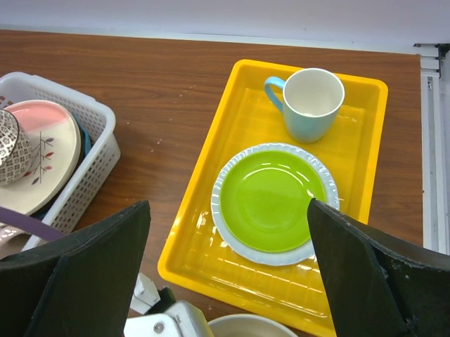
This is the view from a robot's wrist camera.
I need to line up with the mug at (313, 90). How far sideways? right: 12.4 centimetres
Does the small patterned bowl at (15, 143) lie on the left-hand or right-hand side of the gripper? left
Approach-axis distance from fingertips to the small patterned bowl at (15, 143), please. approx. 16.3 centimetres
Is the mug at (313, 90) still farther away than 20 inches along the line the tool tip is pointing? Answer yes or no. no
